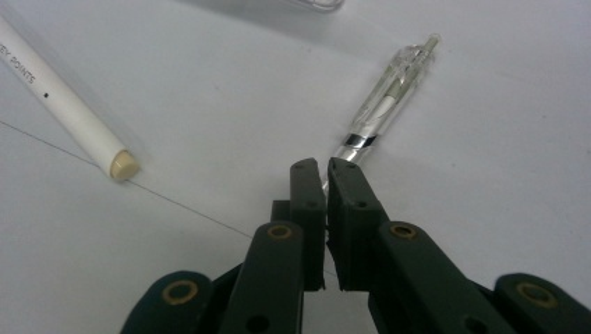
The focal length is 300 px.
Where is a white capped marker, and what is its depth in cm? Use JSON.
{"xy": [66, 105], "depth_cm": 12.5}
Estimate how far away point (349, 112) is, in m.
0.133
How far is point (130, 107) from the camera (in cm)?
13.7
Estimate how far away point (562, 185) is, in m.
0.123
